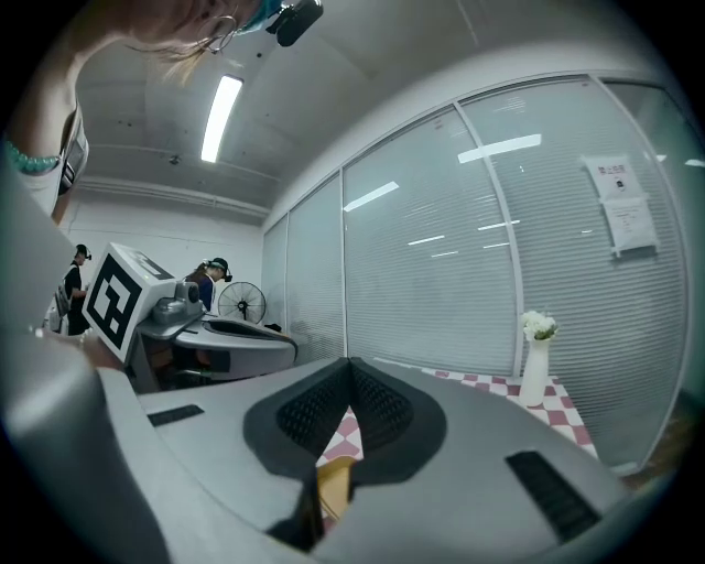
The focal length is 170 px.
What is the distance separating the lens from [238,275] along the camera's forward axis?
8.393ft

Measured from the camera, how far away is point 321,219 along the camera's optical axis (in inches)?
63.15

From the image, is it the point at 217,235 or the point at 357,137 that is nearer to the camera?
the point at 357,137

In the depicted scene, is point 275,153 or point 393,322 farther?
point 275,153

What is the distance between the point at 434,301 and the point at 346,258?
745 millimetres

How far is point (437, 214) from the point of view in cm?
84.4

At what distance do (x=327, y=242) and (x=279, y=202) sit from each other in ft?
5.412

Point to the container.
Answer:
(334, 478)

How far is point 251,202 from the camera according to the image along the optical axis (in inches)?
109.16

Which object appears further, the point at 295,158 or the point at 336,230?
the point at 295,158

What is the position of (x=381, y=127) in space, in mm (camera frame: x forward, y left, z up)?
(1132, -234, 1294)

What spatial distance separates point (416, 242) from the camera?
36.49 inches

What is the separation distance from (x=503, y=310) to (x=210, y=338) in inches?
37.11

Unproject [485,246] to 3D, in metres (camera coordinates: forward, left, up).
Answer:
(0.675, -0.632, 0.150)

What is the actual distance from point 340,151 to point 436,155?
105.8cm

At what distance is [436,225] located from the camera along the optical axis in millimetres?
849

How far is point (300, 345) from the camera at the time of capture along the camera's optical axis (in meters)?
1.736

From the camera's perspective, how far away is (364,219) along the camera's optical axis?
1.220 metres
